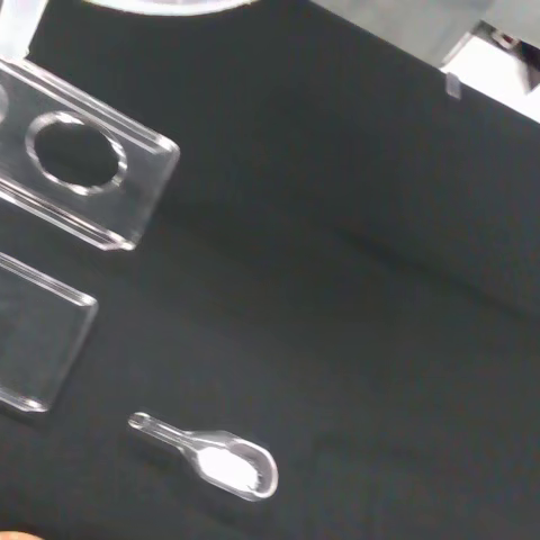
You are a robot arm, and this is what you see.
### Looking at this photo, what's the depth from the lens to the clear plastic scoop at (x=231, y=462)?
482mm.

